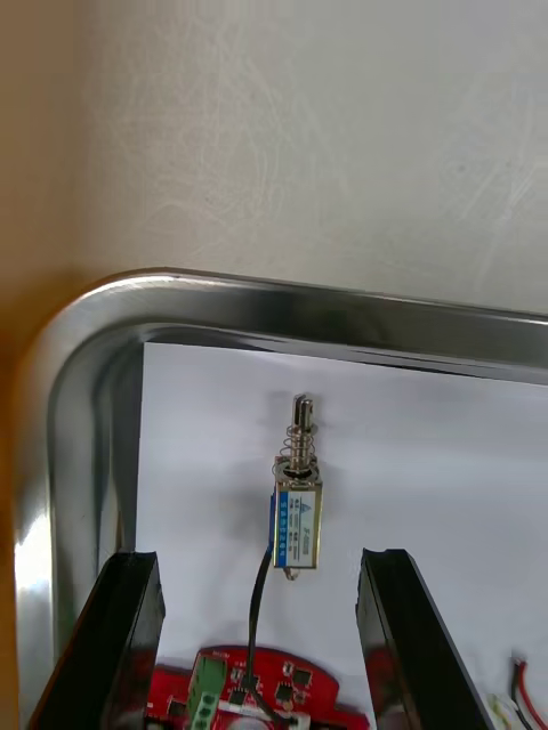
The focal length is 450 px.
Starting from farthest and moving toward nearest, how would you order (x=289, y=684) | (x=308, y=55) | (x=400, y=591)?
(x=289, y=684)
(x=308, y=55)
(x=400, y=591)

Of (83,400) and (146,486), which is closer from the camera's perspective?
(83,400)

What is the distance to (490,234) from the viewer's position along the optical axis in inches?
4.92

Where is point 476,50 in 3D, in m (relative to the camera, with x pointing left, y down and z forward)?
(-0.055, -0.078, 0.113)

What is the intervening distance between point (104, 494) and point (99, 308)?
0.209 ft

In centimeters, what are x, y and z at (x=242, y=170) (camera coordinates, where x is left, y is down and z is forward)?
(0.5, -4.9, 11.9)

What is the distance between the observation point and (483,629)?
0.16 m

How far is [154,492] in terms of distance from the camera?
141 millimetres

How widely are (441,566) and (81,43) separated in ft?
0.62

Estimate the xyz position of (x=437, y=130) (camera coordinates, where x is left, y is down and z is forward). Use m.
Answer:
(-0.046, -0.059, 0.118)

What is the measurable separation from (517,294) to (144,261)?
0.353ft

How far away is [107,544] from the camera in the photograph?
14.1 centimetres

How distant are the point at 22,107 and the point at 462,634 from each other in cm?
21.7

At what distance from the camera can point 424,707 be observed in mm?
65

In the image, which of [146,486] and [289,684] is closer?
[146,486]

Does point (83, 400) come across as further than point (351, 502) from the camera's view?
No

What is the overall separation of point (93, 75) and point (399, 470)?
14.1cm

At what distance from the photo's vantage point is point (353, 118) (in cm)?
11.7

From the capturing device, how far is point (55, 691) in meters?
0.07

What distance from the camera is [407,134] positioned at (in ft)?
0.39

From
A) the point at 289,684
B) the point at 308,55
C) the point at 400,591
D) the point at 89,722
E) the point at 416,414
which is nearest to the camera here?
the point at 89,722

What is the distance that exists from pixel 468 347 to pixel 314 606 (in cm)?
10.8

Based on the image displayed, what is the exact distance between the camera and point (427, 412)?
13.6cm
